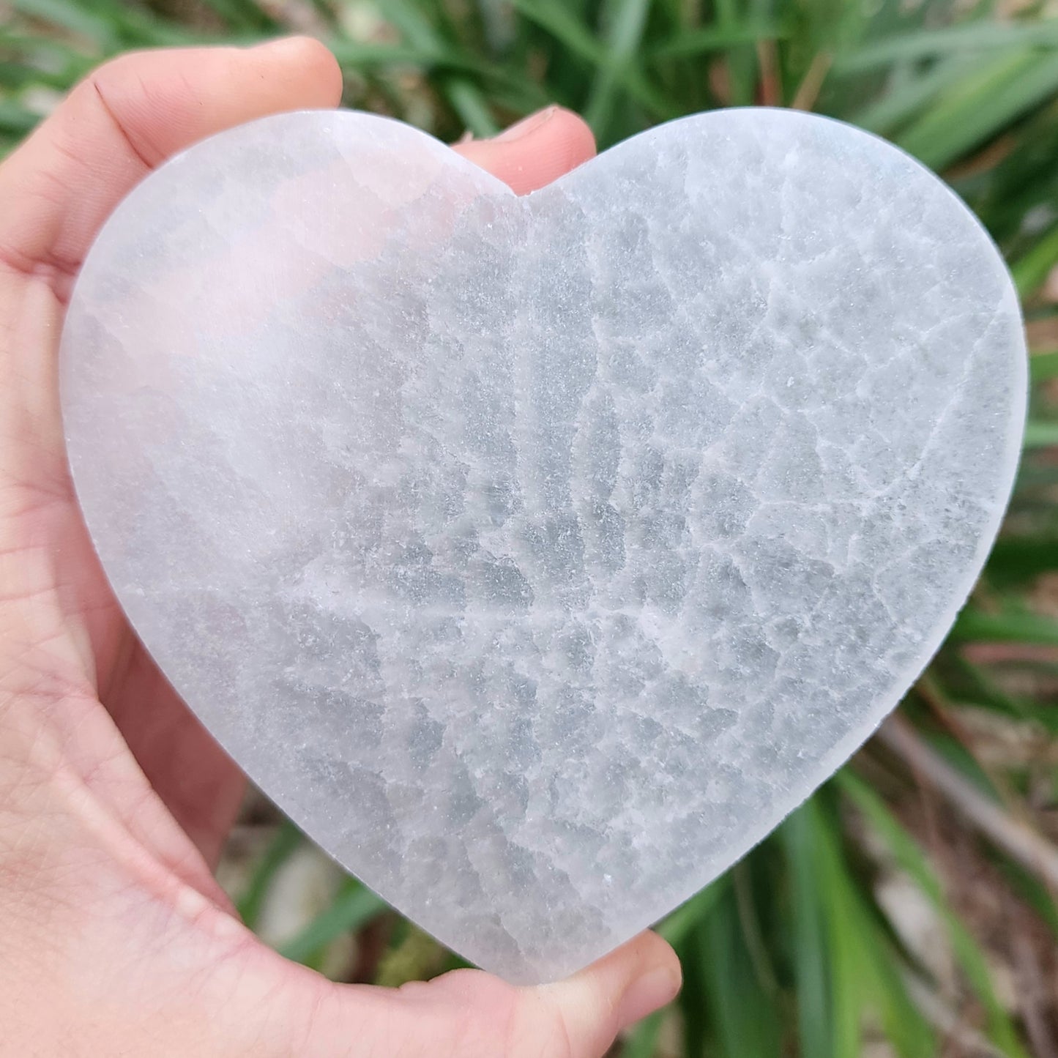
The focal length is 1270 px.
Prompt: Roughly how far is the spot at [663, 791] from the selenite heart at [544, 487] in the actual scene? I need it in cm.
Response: The distance is about 3.5 cm.

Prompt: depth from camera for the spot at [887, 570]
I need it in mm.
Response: Estimated at 134 mm.

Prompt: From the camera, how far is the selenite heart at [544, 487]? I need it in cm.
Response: Its depth is about 13.6 cm.

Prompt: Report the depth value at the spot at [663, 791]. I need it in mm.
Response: Somewhere near 137 mm.

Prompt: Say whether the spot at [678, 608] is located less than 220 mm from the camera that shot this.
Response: yes

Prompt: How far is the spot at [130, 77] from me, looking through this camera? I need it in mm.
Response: 146 mm or so.

